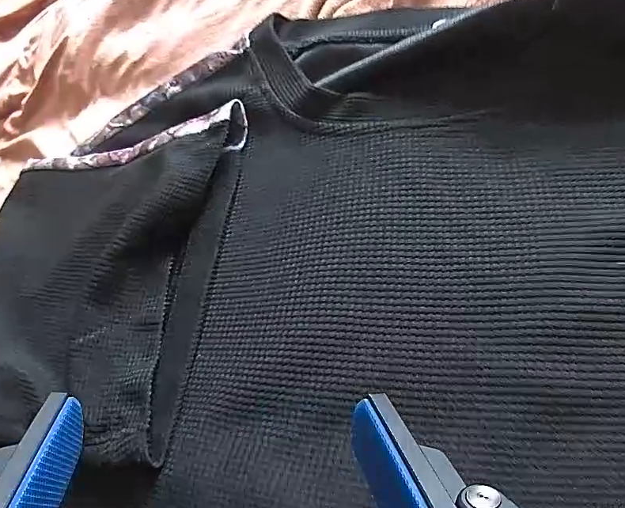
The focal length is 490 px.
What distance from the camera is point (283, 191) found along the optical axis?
0.759 feet

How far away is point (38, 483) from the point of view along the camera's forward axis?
7.9cm

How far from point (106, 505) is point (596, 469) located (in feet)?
0.634

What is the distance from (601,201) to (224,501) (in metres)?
0.180

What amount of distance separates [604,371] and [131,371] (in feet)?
0.622

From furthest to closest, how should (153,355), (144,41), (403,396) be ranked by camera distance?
(144,41) > (153,355) > (403,396)

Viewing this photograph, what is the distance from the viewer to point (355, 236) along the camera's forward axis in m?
0.202

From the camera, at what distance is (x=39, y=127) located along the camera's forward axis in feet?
1.351

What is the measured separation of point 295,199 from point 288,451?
11.0cm

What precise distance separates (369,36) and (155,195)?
0.138 meters

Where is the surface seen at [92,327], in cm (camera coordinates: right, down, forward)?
(-10.5, 3.5, 22.2)

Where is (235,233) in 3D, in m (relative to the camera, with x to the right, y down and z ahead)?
(-0.036, -0.010, 0.232)

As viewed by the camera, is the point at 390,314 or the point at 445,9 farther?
the point at 445,9

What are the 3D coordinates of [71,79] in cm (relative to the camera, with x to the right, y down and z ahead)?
(-21.2, -16.3, 39.7)

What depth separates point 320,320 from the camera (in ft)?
0.628

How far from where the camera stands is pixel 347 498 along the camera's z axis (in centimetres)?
15.4

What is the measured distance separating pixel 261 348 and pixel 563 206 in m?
0.131

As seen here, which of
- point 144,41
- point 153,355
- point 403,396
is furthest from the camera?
point 144,41

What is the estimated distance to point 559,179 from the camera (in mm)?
176

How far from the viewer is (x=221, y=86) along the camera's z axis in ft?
0.939

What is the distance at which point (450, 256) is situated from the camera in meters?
0.182

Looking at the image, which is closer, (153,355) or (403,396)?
(403,396)
